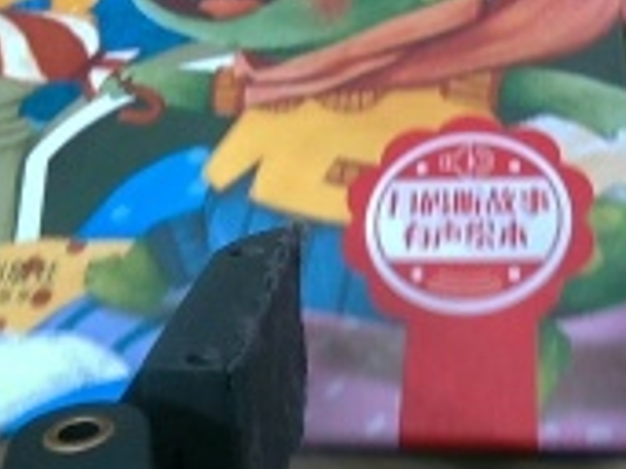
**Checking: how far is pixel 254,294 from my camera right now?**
82 mm

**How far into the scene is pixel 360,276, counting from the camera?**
116 mm

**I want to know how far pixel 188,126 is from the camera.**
139 mm

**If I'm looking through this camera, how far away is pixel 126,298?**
124 mm

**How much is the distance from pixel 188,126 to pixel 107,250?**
25 mm

